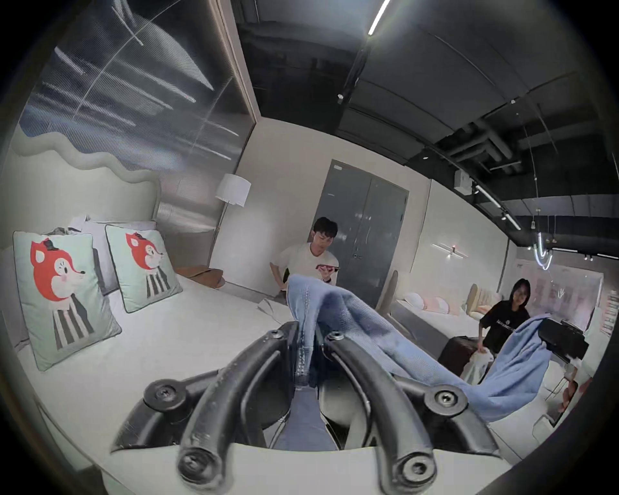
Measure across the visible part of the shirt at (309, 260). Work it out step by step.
True span ≈ 57.4 cm
Opposite edges: (274, 257), (338, 263)
Span in the image = √((338 - 274)² + (263 - 257)²) = 64 px
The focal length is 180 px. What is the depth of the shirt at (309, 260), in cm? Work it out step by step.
Depth = focal length × true span / span in the image = 180 × 57.4 / 64 = 161.4 cm
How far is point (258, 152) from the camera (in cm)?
256.6
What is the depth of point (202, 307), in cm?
83.5
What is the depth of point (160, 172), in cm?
104.0
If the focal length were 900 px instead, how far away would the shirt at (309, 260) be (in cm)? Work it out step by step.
Depth = focal length × true span / span in the image = 900 × 57.4 / 64 = 807.2 cm
